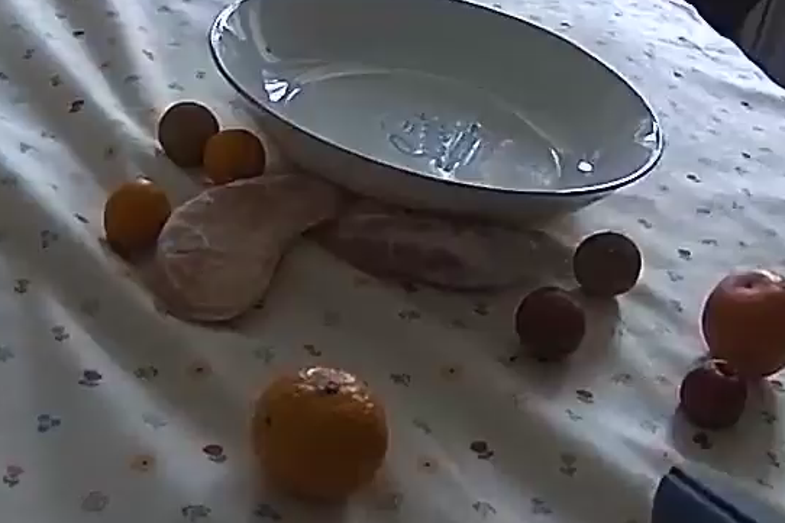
how far the brownish round fruit at x=319, y=429 from the white bowl at x=407, y=96
(Unit: inches)
=> 10.0 inches
For my lab report, what is the width of the brownish round fruit at x=319, y=429? (Unit: inches)
=> 1.5 inches
Which has the larger depth value, the white bowl or the brownish round fruit at x=319, y=429?
=> The white bowl
